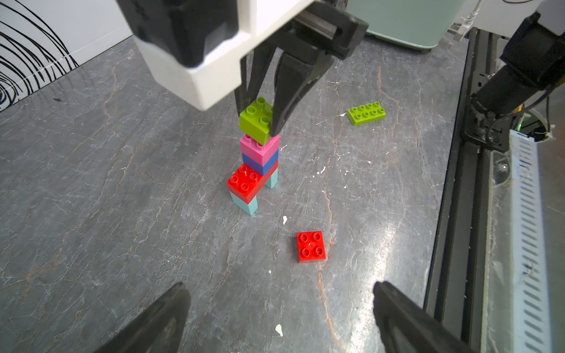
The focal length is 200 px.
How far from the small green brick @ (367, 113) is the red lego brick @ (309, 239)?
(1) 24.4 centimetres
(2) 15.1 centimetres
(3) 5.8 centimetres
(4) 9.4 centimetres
1
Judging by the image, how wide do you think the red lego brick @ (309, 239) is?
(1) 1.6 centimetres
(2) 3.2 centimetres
2
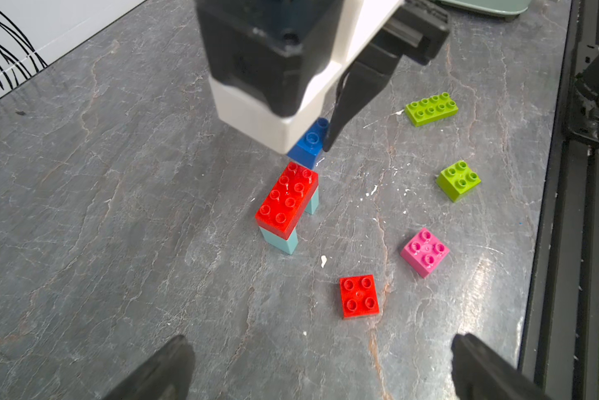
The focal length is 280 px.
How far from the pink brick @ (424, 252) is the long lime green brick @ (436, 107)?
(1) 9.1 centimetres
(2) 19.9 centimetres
2
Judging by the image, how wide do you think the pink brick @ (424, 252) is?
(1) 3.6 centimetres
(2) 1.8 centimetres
1
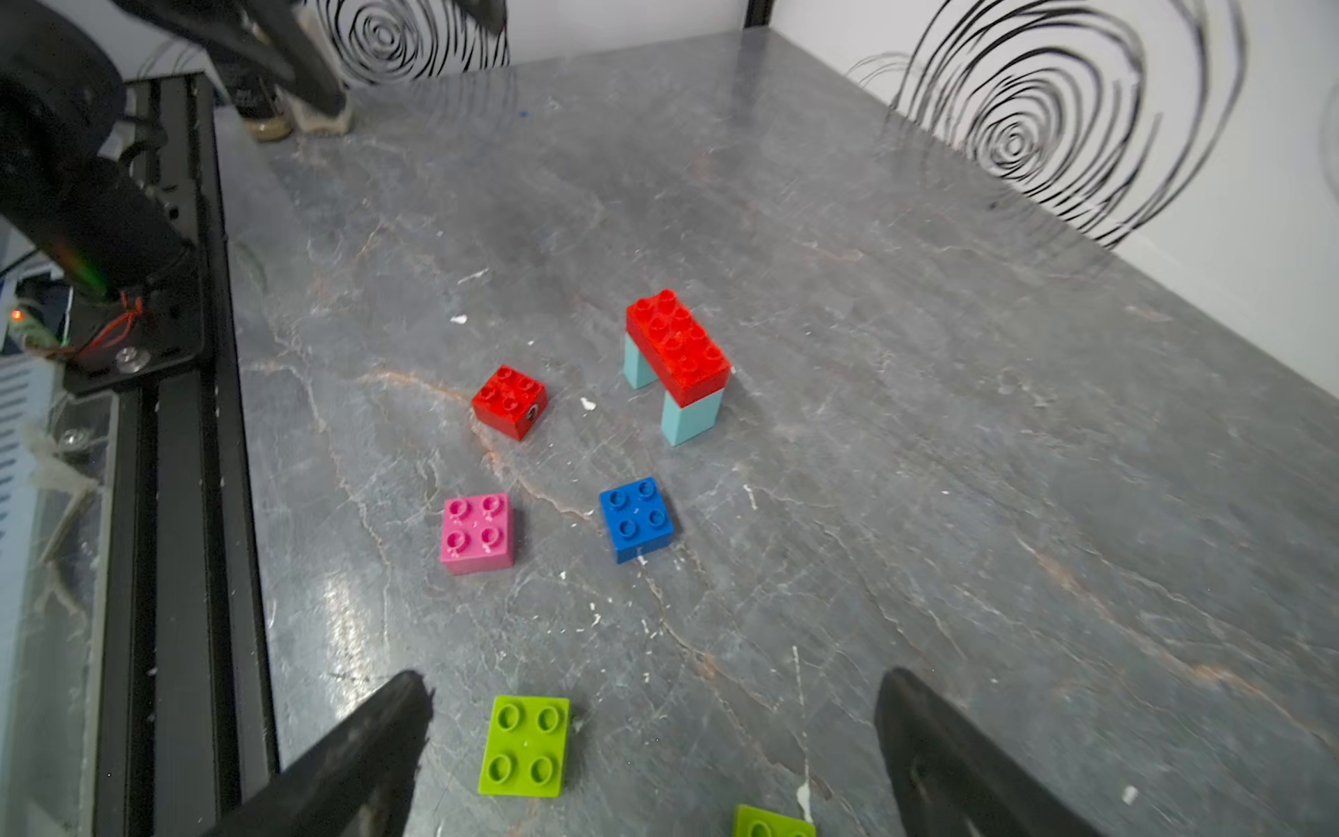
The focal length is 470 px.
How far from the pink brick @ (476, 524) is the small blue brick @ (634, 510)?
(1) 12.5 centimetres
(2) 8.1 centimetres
2
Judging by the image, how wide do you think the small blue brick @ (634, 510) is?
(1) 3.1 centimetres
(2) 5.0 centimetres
1
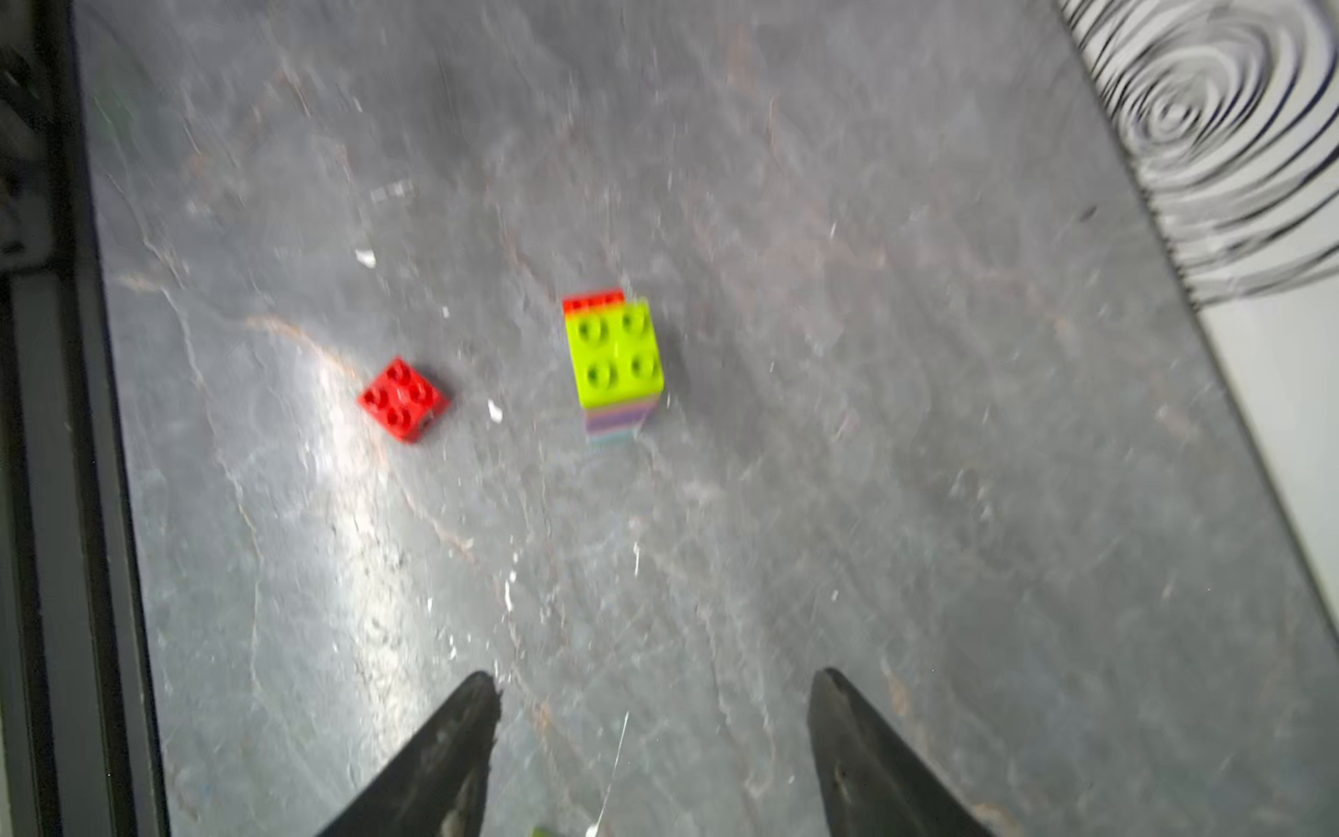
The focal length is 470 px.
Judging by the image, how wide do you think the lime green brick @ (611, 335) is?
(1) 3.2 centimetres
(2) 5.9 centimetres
1
